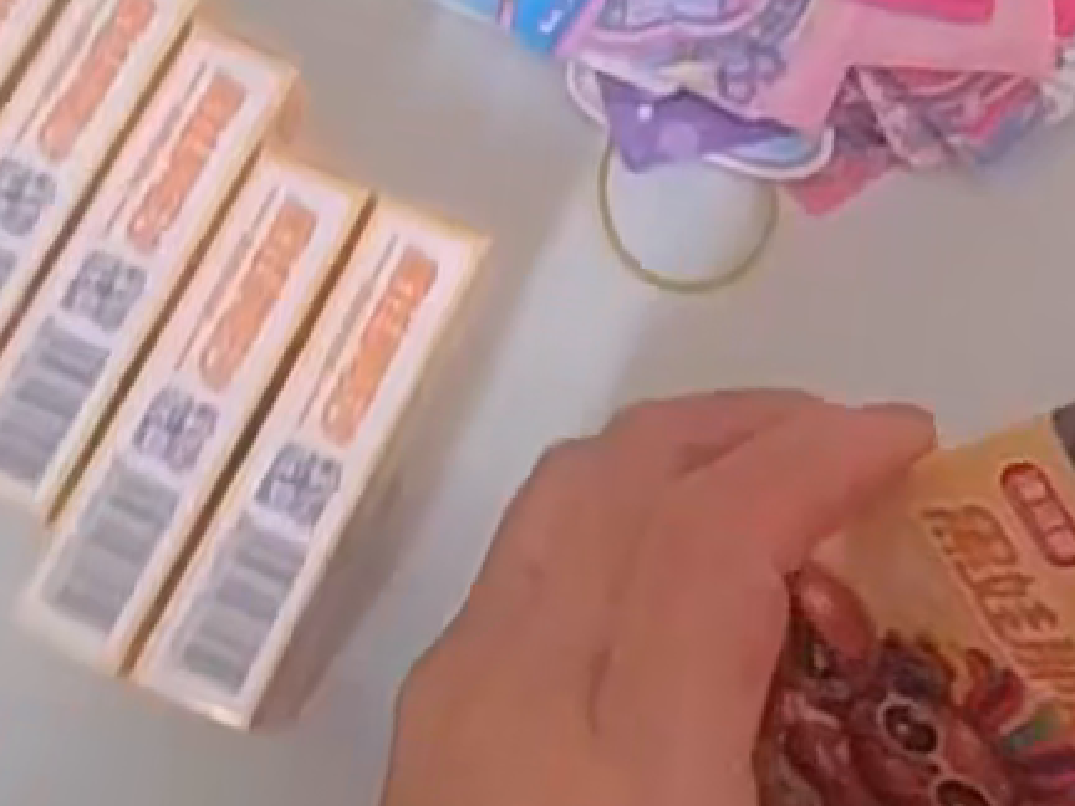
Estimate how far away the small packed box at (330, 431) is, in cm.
30.6
